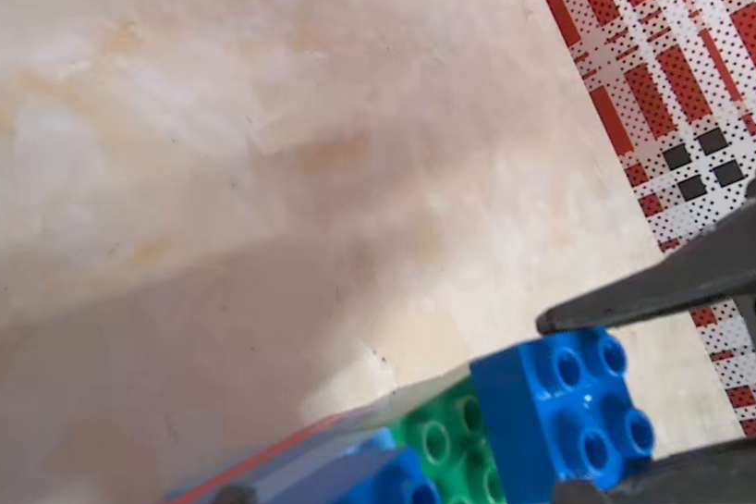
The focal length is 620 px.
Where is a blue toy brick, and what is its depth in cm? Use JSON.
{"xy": [568, 427], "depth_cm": 13.9}
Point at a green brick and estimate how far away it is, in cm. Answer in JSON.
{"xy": [438, 431], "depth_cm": 14.9}
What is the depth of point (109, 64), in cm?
21.4
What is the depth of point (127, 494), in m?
0.17
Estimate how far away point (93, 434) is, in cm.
16.9
